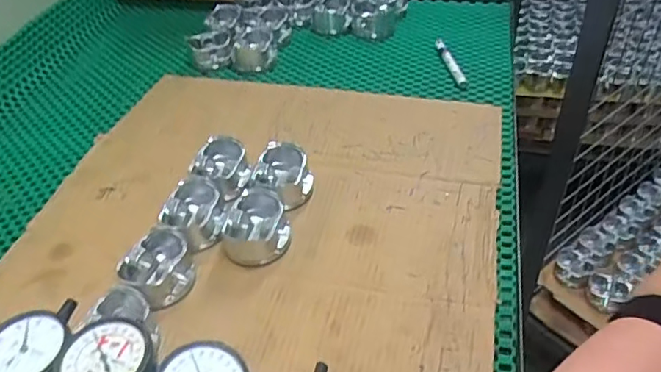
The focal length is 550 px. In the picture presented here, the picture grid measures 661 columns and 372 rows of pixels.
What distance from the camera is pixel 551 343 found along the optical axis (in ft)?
4.320

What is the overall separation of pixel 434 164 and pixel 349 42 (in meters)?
0.416

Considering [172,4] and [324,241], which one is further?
[172,4]

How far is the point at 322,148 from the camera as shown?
79.0cm

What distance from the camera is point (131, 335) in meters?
0.334

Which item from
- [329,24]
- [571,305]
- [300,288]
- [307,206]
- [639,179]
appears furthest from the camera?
[639,179]

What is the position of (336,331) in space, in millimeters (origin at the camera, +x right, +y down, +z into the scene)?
(7, 153, 577)

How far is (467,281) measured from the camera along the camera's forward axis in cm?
60.1

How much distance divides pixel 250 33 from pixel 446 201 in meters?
0.555

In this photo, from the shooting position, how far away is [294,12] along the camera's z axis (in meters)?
1.112

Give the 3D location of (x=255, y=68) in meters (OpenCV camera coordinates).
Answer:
(-0.137, -0.217, 1.014)

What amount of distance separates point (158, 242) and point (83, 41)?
18.30 inches

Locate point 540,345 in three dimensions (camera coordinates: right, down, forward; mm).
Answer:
(522, 396, 1365)

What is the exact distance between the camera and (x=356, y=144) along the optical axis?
784 mm

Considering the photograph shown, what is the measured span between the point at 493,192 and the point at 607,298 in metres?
0.699

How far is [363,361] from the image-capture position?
0.547 m

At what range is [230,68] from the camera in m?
1.022

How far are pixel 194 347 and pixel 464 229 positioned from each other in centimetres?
40.5

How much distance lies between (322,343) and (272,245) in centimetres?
12.4

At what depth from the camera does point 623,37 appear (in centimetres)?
106.8

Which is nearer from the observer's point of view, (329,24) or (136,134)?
(136,134)

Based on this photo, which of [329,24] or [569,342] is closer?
[329,24]

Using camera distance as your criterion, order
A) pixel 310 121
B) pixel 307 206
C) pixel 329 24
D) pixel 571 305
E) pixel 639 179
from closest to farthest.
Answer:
pixel 307 206 → pixel 310 121 → pixel 329 24 → pixel 571 305 → pixel 639 179
